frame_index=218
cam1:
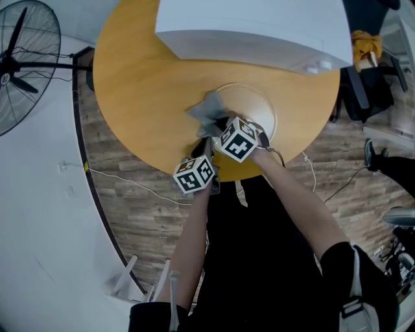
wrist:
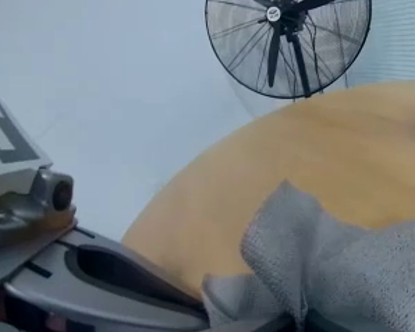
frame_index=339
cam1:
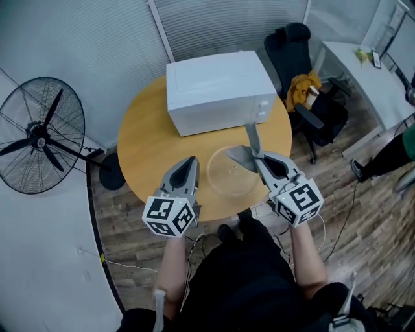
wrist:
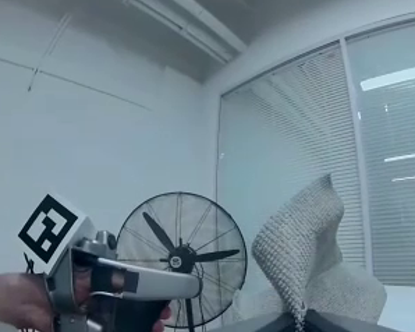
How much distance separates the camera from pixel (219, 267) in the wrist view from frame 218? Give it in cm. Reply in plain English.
17.2 centimeters, roughly.
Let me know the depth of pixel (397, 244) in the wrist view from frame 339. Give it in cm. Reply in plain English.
Its depth is about 60.0 centimeters.
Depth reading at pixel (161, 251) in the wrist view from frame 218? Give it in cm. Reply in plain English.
23.2 centimeters or so.
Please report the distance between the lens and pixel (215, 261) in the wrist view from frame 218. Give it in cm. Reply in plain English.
18.0 centimeters.
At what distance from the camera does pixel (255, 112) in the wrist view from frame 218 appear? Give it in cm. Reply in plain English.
Estimated at 134.6 centimeters.
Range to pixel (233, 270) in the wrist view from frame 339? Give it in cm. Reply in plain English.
Roughly 113.8 centimeters from the viewpoint.
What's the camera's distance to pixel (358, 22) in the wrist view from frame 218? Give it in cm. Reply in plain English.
I'd estimate 64.7 centimeters.
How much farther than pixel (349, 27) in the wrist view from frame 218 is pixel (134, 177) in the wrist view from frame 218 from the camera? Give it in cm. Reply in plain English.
My estimate is 75.9 centimeters.
